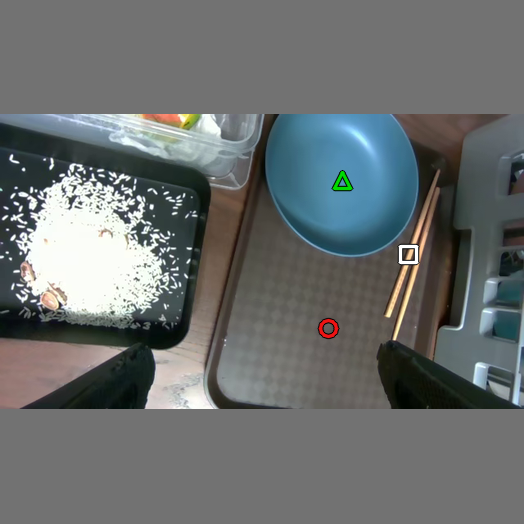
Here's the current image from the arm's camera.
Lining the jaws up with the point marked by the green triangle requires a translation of eleven centimetres right and one centimetre up.
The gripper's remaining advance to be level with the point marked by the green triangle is thirty centimetres.
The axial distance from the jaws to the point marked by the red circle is twenty-one centimetres.
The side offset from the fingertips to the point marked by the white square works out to twenty-one centimetres right.
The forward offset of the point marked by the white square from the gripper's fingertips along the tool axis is twenty-eight centimetres.
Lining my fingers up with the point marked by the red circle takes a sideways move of nine centimetres right.
